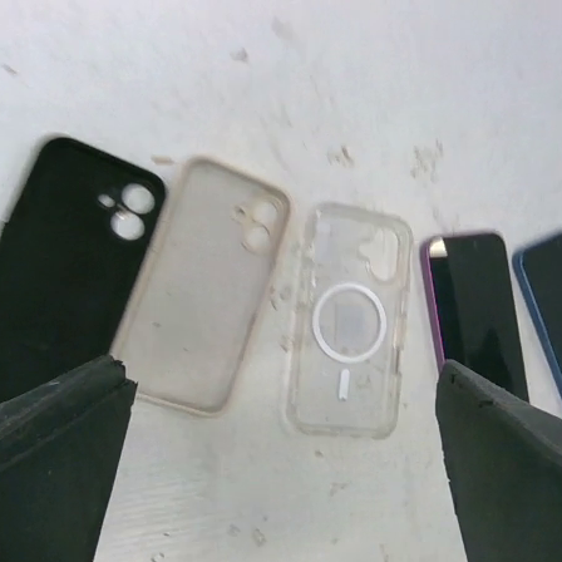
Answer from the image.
For alignment with the purple phone located at (x=464, y=257), would you move the gripper left or right?
Answer:
Pretty sure it's right.
How far is the purple phone located at (x=464, y=257) beyond where the jaws currently end, along the gripper axis?
Answer:
About 20.1 centimeters along the axis.
